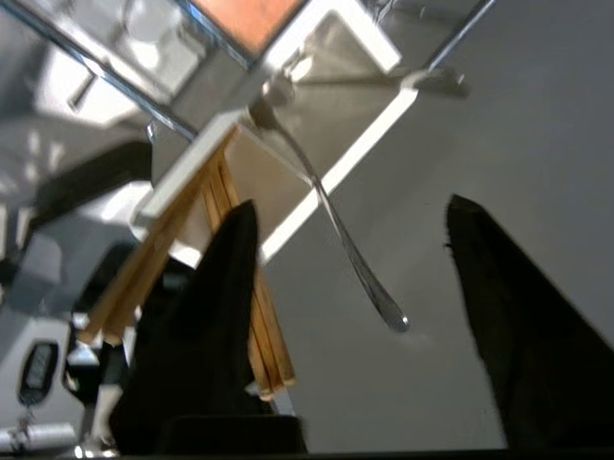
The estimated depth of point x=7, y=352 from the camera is 60 cm.
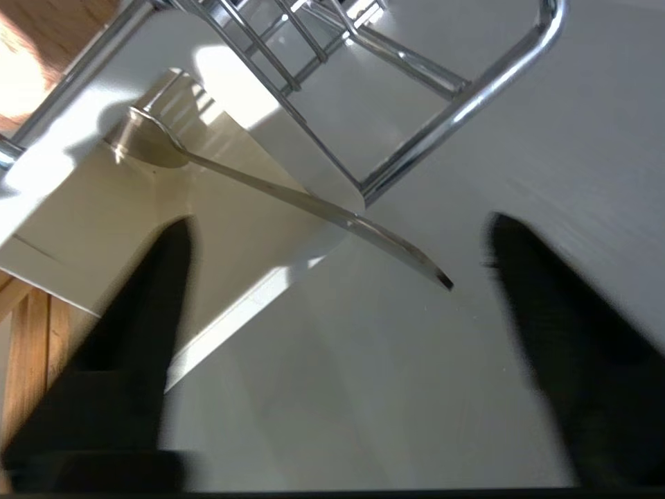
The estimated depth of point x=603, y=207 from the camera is 14 cm.
